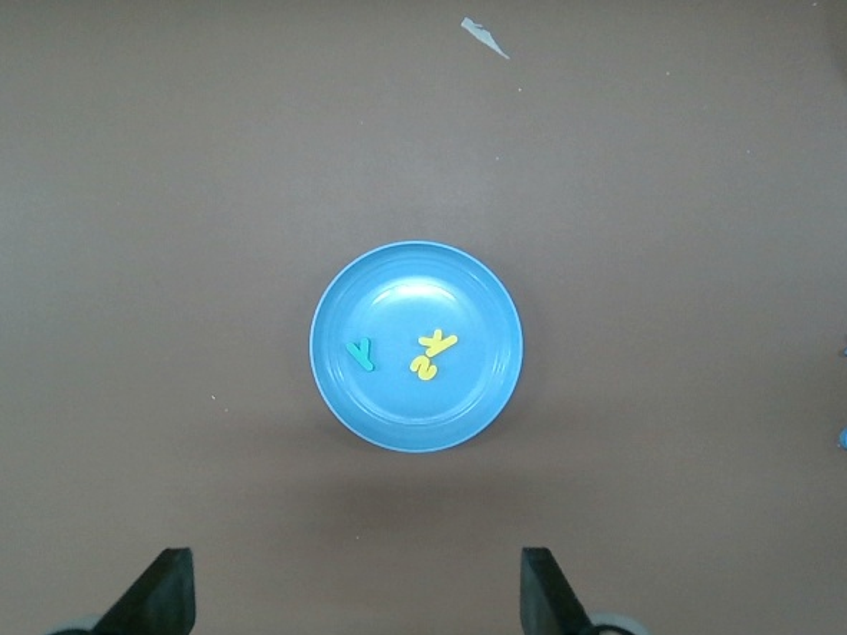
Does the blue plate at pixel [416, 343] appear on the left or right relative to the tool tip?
Right, as far as I can tell.
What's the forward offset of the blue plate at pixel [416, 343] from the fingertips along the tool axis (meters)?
Approx. 0.374 m.
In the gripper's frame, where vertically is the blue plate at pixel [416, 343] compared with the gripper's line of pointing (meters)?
Looks like 0.036 m up.
